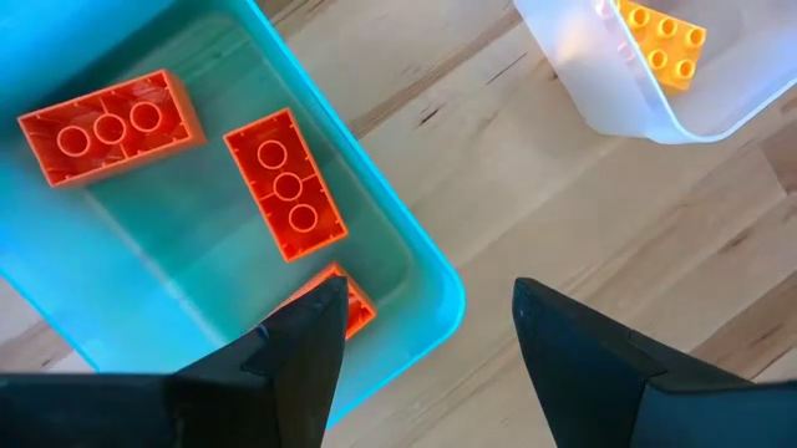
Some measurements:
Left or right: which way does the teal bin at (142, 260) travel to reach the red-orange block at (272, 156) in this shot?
right
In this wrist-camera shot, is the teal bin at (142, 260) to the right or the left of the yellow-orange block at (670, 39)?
left
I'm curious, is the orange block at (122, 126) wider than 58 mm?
No.
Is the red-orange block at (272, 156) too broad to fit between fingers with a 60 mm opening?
No.
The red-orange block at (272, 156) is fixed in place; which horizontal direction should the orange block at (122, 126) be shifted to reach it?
right
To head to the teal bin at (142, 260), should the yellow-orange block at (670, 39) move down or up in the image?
down
